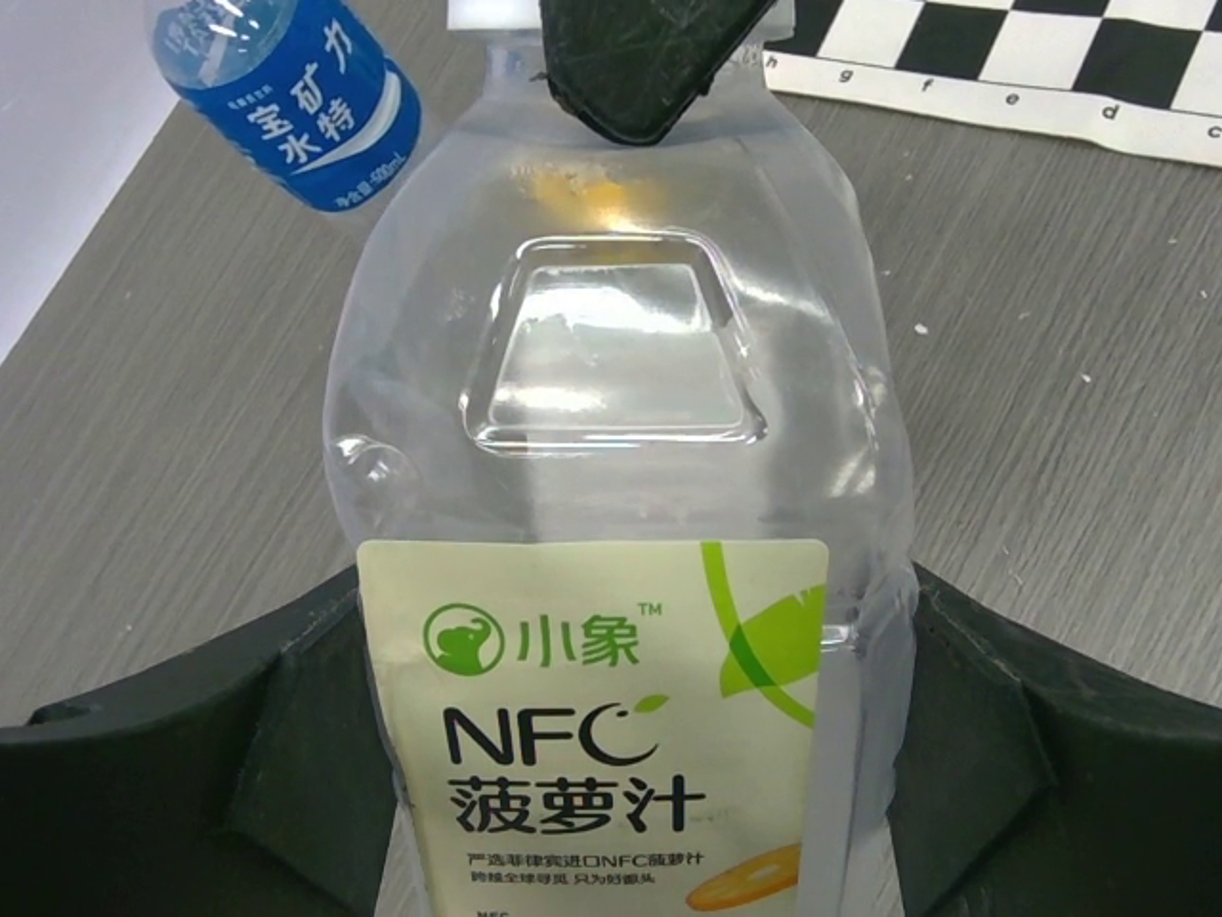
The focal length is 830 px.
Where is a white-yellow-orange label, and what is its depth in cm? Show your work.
Pixel: (596, 669)
Edges: (388, 728), (810, 728)
Size in the image = 810 − 388 = 422 px
True size ≈ 4.8 cm
Depth = focal length × true size ÷ size in the image = 830 × 4.8 ÷ 422 = 9.4 cm
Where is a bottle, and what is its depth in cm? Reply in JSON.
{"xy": [617, 469], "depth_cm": 8.8}
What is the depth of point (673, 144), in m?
0.09
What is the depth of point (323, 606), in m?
0.11
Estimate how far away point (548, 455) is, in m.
0.09
